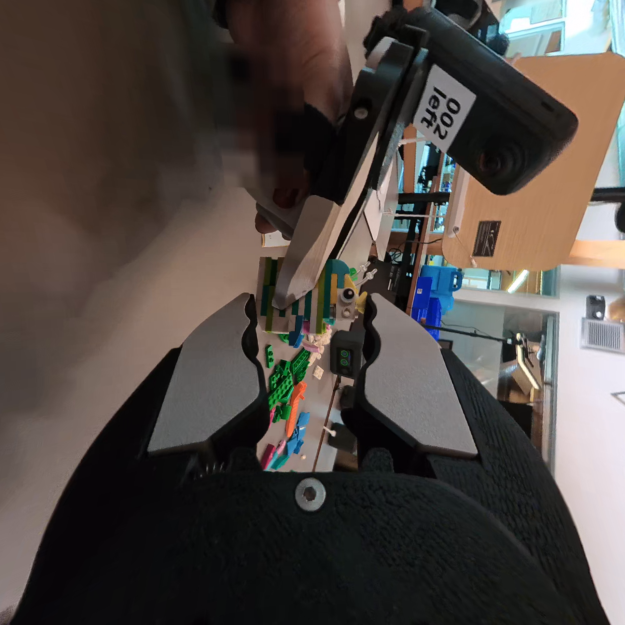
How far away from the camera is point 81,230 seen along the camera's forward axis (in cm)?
11.2

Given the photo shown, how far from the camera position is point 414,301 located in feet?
6.281

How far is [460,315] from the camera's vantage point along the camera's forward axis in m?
3.790

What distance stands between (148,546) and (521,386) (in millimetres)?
1954

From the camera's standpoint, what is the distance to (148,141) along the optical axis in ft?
0.429

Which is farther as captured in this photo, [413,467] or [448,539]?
[413,467]

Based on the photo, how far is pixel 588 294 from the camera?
3.270m

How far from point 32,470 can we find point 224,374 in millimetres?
107

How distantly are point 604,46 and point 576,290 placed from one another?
3647 millimetres

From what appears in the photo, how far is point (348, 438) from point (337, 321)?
0.244 metres

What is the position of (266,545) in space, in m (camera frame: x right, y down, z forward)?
(-0.008, 0.039, 0.044)

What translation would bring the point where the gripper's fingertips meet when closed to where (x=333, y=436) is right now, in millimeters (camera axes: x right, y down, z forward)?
(42, 256, 380)

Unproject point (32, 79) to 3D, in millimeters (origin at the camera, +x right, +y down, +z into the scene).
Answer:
(-99, -82, 93)

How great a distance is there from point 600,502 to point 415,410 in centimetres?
435.9

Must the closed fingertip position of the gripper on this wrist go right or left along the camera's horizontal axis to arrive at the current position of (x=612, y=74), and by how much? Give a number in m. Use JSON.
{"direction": "right", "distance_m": 0.469}

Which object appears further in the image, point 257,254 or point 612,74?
point 612,74

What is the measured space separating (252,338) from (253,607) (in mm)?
71

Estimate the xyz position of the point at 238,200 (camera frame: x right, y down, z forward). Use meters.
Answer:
(-0.055, -0.083, 0.194)

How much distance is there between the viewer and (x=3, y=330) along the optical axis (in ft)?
0.316

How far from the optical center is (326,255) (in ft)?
0.415

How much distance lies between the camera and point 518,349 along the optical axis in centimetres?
146.1

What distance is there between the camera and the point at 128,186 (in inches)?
4.97

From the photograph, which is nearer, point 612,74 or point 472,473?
point 472,473

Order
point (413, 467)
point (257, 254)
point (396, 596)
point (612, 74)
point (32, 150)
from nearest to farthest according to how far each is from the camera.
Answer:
point (396, 596) → point (413, 467) → point (32, 150) → point (257, 254) → point (612, 74)

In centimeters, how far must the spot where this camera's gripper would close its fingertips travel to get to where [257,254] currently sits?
10.3

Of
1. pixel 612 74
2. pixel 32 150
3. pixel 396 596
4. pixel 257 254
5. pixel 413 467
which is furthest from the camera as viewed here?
pixel 612 74

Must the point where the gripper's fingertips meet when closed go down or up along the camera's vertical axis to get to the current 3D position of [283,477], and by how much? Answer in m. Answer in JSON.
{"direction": "down", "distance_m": 0.041}
